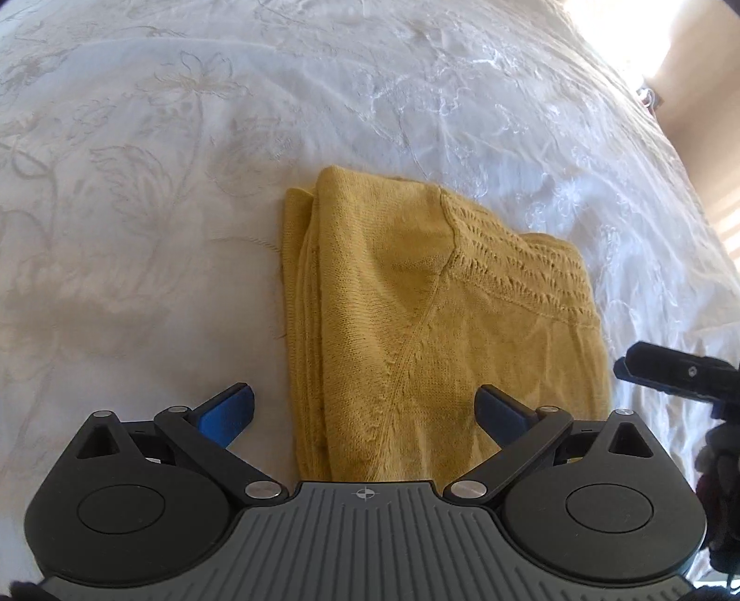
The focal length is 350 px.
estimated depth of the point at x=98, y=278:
0.12 m
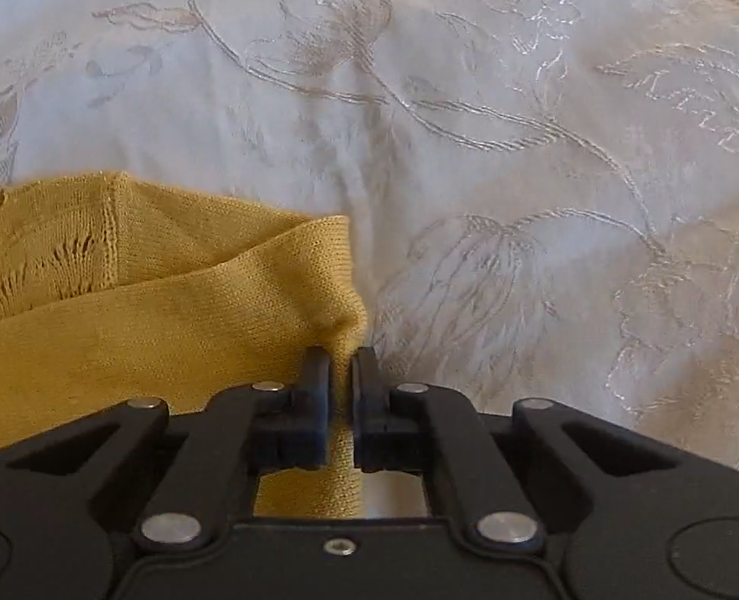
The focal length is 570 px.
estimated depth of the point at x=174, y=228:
0.16 m
